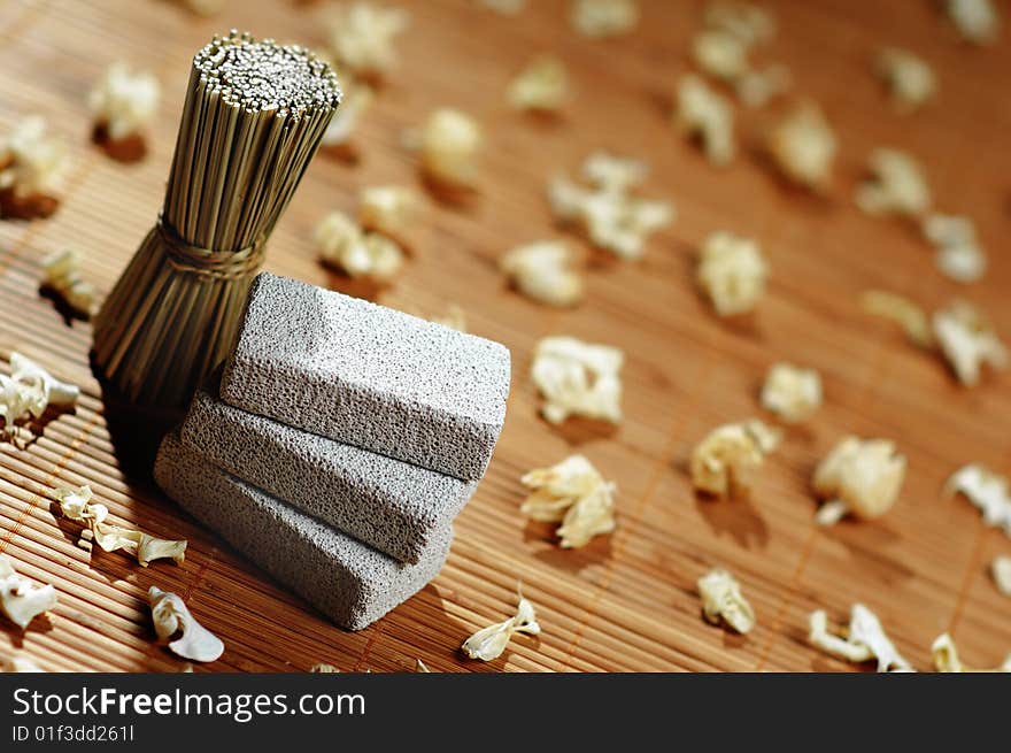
**Question:** Determine whether the gray pumice stone at (294, 540) is positioned at a distance of less than 0.8 m from the camera. (yes/no)
**Answer:** yes

**Question:** distance from camera to the point at (387, 442) (m)? Leave out the unit.
**Answer:** 0.505

**Question:** Find the depth of the stack of pumice stone at (338, 446). Give it in m. Leave out the unit.
**Answer:** 0.507

**Question:** Depth to the dried white flower petal at (115, 532), please. Give it in m. Leave out the unit.
**Answer:** 0.519

**Question:** Report the depth value at the tied straw bundle at (215, 213). Give it in m. Leave out the unit.
**Answer:** 0.521

**Question:** What distance is the point at (835, 622) from the camera at (m)? Leave out the unit.
**Answer:** 0.588

**Question:** From this vantage point, how far off is the point at (369, 393) (m)? Leave out the unit.
**Answer:** 0.497

**Question:** In this picture, how far from the camera is the point at (66, 453) (m)? Leave out the unit.
**Answer:** 0.538

